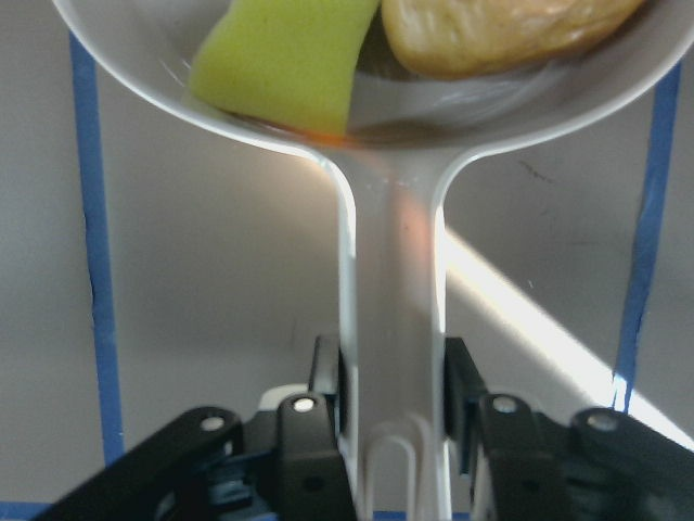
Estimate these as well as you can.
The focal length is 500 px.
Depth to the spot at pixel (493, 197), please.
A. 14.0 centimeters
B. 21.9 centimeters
B
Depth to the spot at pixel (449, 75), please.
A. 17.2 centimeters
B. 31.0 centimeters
A
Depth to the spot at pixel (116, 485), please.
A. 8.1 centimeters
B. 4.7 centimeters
A
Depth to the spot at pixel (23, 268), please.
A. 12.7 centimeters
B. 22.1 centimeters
B
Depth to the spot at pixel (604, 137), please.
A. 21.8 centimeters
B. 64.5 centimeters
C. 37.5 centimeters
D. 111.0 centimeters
A
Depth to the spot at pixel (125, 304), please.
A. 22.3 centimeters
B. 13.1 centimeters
A
